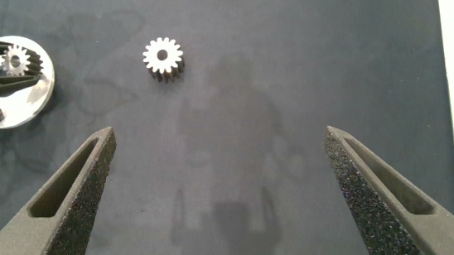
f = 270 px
Question: If only the right half of the picture were blacked out, would the round silver plate at x=21, y=105 be mostly blacked out too?
Answer: no

Question: Is the pixel column number of the round silver plate at x=21, y=105 lower than that of the image's centre column?
Answer: yes

